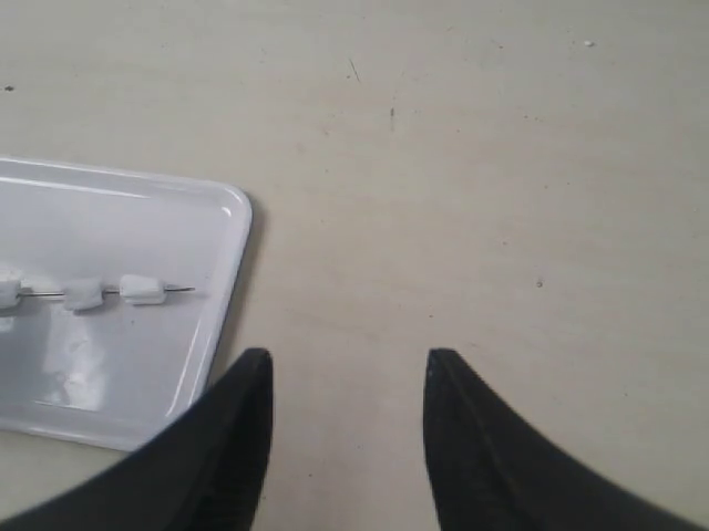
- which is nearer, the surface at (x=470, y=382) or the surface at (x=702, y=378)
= surface at (x=470, y=382)
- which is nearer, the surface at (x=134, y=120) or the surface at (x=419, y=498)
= surface at (x=419, y=498)
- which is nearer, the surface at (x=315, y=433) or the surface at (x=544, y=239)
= surface at (x=315, y=433)
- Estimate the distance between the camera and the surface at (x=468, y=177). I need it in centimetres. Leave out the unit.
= 43.1
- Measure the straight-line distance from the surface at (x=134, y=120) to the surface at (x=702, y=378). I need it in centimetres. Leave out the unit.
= 47.1
